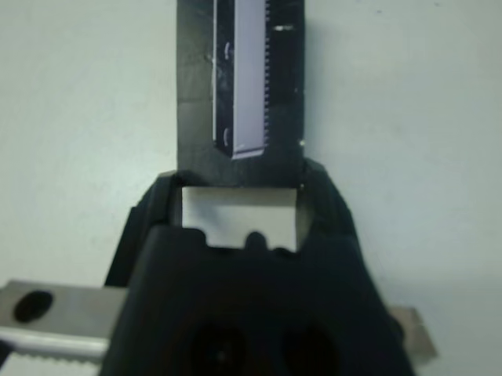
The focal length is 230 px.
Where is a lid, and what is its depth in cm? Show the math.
Location: (239, 78)
Edges: (177, 94), (303, 94)
Size in the image = 303 - 177 = 126 px
True size ≈ 5.5 cm
Distance = focal length × true size / size in the image = 230 × 5.5 / 126 = 10.0 cm
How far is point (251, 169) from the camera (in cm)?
9.8
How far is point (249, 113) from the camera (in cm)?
9.8
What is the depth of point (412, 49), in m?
0.123
